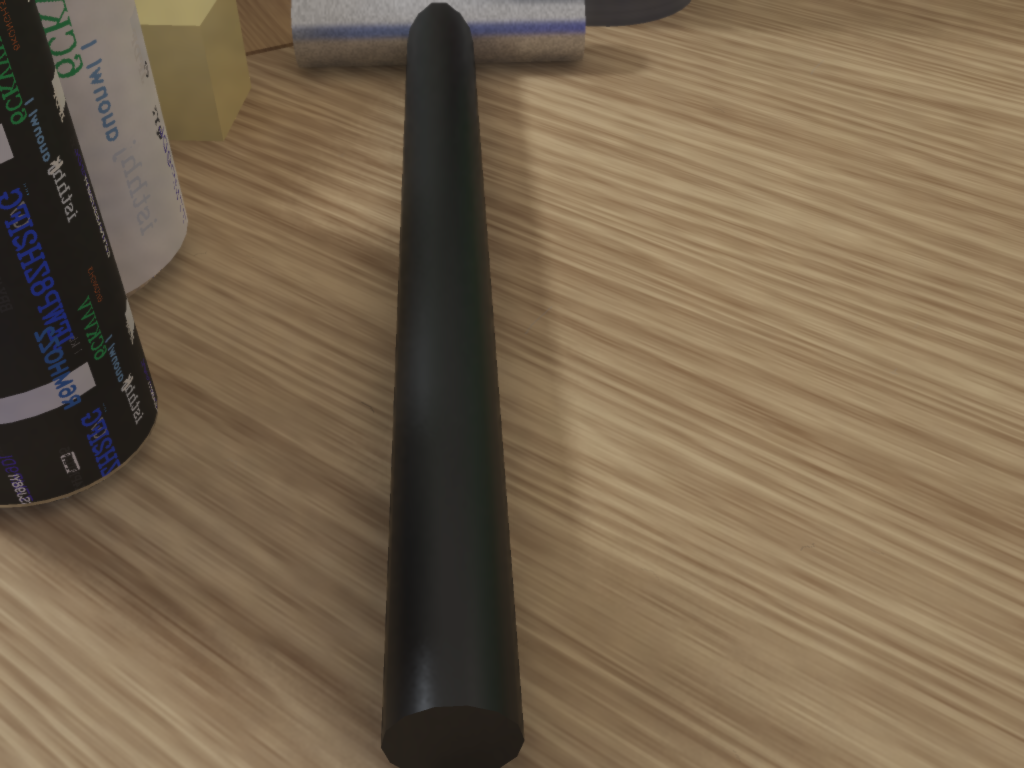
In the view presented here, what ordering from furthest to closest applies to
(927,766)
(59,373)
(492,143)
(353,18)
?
(353,18)
(492,143)
(59,373)
(927,766)

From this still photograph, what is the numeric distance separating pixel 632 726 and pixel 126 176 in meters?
0.19

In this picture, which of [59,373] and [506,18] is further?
[506,18]

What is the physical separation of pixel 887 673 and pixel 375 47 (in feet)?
0.95

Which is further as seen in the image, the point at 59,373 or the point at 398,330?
the point at 398,330

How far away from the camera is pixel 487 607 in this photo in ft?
0.62

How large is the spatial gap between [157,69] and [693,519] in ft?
0.78

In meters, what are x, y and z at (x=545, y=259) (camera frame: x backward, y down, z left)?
(-0.311, -0.037, -0.010)

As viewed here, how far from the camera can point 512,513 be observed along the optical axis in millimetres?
237

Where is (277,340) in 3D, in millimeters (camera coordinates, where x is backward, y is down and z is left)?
(-283, -12, 64)

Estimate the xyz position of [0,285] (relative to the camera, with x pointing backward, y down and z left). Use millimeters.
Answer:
(-198, -19, 97)

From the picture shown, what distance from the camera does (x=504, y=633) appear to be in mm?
189

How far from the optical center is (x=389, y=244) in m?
0.32

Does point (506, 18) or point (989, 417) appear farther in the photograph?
point (506, 18)

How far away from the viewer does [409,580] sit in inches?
7.65

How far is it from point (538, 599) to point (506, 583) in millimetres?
23

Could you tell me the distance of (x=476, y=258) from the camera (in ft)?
0.90

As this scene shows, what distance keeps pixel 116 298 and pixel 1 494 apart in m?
0.05

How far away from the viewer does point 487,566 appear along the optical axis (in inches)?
7.75

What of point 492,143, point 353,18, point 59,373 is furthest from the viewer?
point 353,18

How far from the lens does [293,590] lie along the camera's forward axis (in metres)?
0.22

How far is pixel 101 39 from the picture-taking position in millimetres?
253
